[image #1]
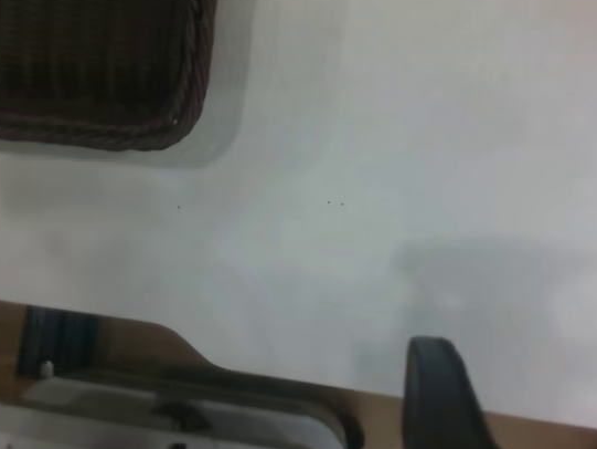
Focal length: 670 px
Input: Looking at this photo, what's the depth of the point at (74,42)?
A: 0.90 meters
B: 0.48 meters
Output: B: 0.48 meters
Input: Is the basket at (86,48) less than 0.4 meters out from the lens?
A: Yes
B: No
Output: B: No
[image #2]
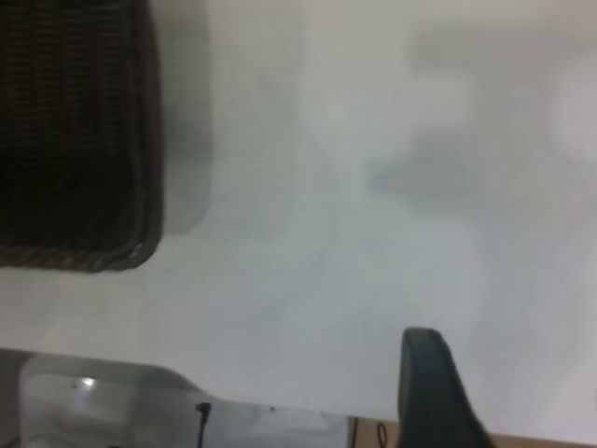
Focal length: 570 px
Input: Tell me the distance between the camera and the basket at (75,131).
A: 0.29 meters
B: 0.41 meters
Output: B: 0.41 meters
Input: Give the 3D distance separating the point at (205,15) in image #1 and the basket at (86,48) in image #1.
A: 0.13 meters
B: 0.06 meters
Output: A: 0.13 meters
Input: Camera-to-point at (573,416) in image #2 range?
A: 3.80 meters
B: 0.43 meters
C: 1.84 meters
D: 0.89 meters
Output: B: 0.43 meters
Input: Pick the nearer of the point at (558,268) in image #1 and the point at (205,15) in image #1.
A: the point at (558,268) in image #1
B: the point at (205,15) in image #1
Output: B: the point at (205,15) in image #1
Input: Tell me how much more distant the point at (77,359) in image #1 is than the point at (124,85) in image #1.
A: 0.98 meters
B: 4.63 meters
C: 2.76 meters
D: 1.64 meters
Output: A: 0.98 meters
